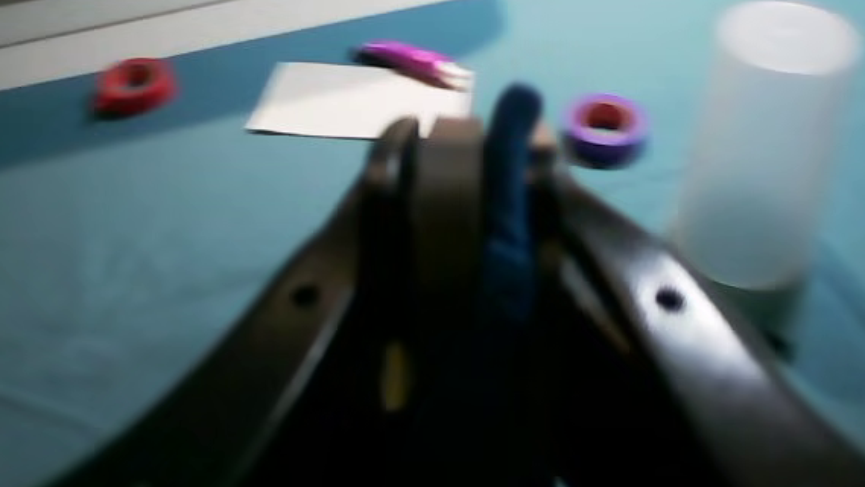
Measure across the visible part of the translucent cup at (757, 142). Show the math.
True size ≈ 6.5 cm
Endpoints: (696, 127), (832, 161)
Size in pixels = sqrt((832 - 696)^2 + (161 - 127)^2) = 140 px
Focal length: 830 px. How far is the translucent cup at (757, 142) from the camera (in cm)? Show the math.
Distance = focal length * true size / size in pixels = 830 * 6.5 / 140 = 38.5 cm
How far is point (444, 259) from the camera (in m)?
0.09
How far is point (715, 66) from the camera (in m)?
0.40
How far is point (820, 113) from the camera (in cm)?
37.7
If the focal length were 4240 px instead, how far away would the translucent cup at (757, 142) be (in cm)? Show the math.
Distance = focal length * true size / size in pixels = 4240 * 6.5 / 140 = 196.9 cm
